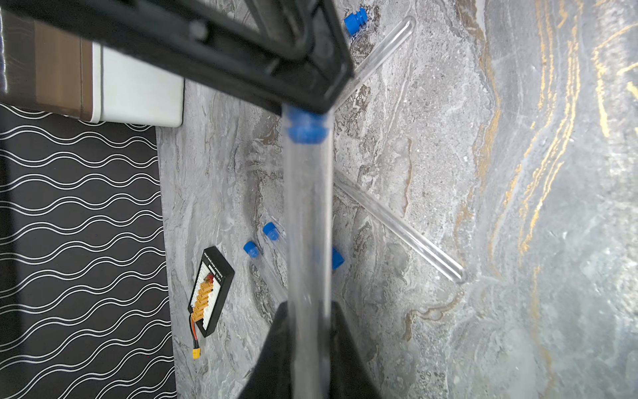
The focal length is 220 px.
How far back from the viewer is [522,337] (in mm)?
166

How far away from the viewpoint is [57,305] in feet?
1.377

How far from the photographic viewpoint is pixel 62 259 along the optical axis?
0.428 m

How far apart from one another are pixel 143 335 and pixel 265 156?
1.725ft

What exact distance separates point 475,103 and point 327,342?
19.3 cm

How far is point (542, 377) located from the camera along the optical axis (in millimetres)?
161

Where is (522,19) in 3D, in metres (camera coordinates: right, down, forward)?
(0.147, -0.111, 0.157)

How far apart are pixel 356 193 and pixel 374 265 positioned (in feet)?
0.237

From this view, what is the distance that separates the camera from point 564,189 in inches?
5.89

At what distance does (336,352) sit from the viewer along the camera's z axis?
0.209ft

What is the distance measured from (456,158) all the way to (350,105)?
0.111 m

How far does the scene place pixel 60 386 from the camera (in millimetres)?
416

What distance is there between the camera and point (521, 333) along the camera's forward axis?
6.54 inches

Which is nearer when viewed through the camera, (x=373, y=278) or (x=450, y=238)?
(x=450, y=238)

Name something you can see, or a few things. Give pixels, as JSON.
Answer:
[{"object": "clear test tube", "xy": [306, 214]}]

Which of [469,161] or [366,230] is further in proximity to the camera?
[366,230]

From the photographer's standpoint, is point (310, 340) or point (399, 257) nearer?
point (310, 340)

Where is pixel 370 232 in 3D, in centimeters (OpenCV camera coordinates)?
(5.7, 4.2, 22.9)
